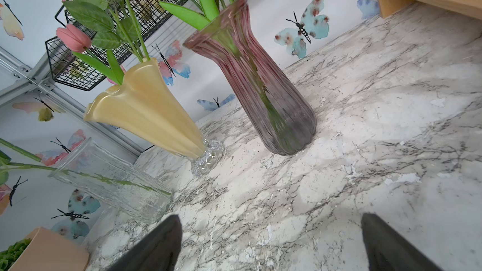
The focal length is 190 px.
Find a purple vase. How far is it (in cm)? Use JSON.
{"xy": [281, 115], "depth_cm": 27.2}
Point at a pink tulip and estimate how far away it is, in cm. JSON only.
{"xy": [76, 40], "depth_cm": 33.8}
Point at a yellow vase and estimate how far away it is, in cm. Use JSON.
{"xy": [139, 106], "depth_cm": 30.4}
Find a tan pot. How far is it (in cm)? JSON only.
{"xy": [50, 266], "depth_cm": 37.6}
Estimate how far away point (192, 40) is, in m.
0.207
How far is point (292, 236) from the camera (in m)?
0.226
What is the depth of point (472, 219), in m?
0.155
